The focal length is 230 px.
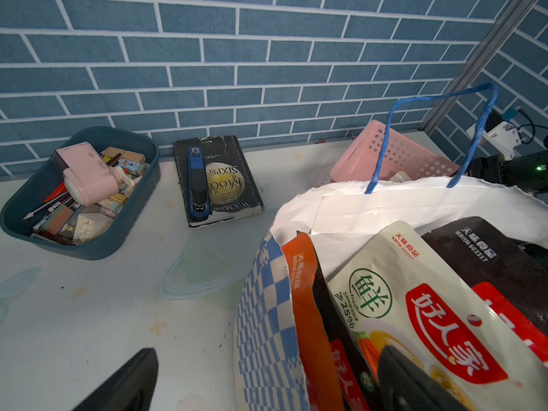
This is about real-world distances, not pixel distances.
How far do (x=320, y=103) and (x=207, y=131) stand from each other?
0.280 meters

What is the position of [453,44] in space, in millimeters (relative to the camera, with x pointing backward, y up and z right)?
(-586, 359, 428)

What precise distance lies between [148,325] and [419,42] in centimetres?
75.7

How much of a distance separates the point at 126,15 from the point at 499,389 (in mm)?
567

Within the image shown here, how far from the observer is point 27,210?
350mm

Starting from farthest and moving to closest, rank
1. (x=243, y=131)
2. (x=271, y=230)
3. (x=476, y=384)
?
(x=243, y=131)
(x=476, y=384)
(x=271, y=230)

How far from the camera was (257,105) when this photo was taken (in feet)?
1.720

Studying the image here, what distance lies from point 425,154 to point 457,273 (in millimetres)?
400

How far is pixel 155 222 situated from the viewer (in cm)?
42.1

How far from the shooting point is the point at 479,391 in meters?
0.174

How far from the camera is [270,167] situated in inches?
21.86

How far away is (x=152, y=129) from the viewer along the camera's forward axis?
48.4 cm

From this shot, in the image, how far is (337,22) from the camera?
459mm

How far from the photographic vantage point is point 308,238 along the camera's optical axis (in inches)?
6.18

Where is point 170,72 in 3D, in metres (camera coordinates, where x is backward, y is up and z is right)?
(-0.415, 0.219, -0.184)

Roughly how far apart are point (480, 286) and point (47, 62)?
1.962 feet

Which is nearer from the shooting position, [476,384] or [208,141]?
[476,384]

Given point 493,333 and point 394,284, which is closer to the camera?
point 493,333

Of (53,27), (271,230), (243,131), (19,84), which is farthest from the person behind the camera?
(243,131)

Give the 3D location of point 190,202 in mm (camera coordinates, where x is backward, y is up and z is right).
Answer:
(-412, 3, -151)

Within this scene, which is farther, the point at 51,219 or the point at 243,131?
the point at 243,131

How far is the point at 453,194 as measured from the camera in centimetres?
19.2

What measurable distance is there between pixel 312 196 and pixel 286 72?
1.370ft
